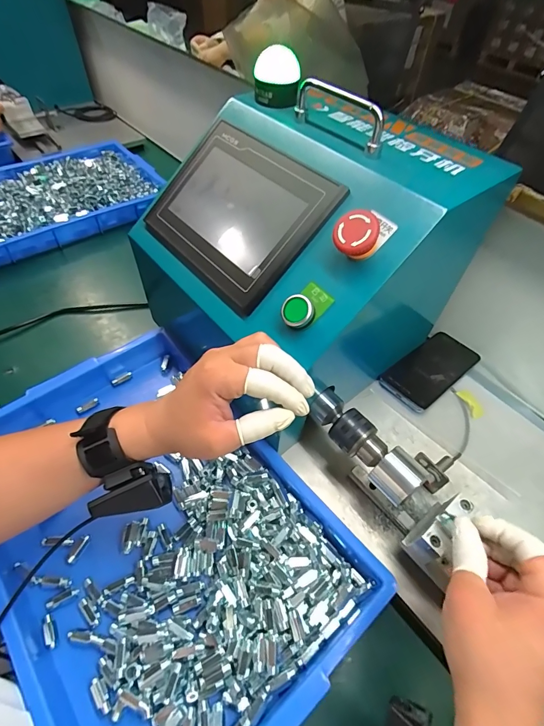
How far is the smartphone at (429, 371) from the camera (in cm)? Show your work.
Edges: (396, 398), (459, 342)
Actual size parallel to the image plane ~ 11.7 cm
Size in the image = sqrt((459 - 396)**2 + (398 - 342)**2) = 84 px
Focal length ~ 370 px
Depth = focal length * actual size / size in the image = 370 * 11.7 / 84 = 51.5 cm
